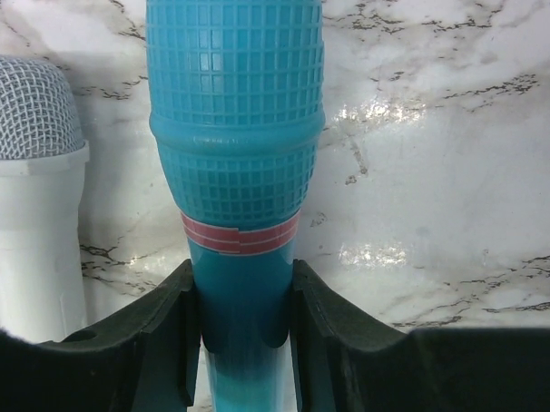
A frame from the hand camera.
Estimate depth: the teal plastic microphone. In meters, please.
0.071 m
